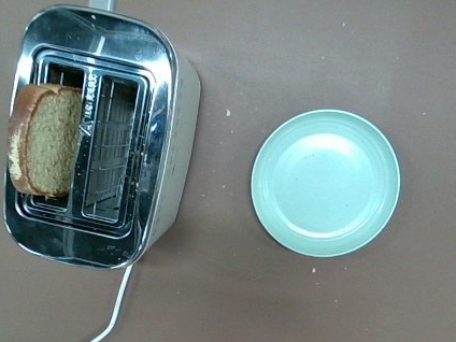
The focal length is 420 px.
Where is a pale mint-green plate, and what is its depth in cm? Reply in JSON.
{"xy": [326, 182], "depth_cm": 57.2}
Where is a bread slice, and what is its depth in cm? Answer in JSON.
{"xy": [46, 113], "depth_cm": 37.0}
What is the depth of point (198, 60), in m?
0.552
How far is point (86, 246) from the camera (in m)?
0.419
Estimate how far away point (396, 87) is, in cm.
55.2
